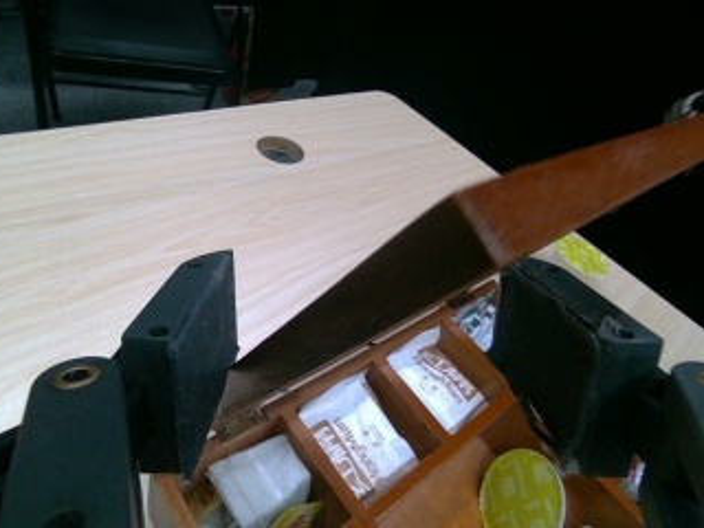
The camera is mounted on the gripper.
What depth does the camera see the yellow-topped capsule near [522, 489] at? (in mm) Just the number.
259
What's the camera's distance to the spot at pixel [183, 399]? (in mm) Just the number.
69
Looking at this photo, what's the depth of the spot at pixel [214, 346]? (in mm) Just the number.
83
